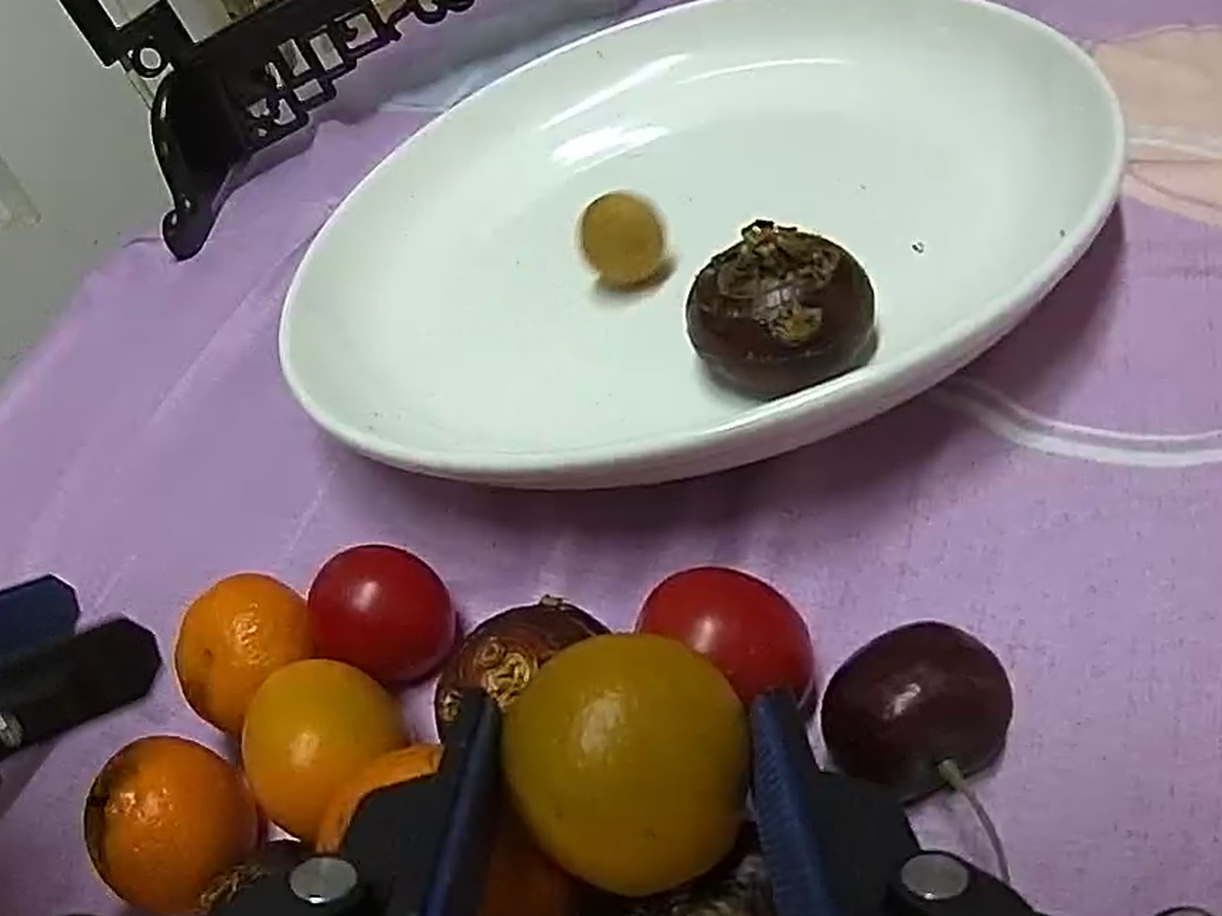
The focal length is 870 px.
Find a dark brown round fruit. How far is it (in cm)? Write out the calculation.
Pixel: (499, 659)
Edges: (434, 710), (572, 606)
Apparent size = √((572 − 434)² + (710 − 606)²) = 173 px
Physical size ≈ 3.3 cm
Distance from the camera = focal length × physical size ÷ apparent size = 870 × 3.3 ÷ 173 = 16.6 cm
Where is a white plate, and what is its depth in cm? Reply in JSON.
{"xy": [939, 135], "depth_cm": 24.7}
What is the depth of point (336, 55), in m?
0.453
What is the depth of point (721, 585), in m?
0.148
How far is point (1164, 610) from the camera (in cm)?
13.8
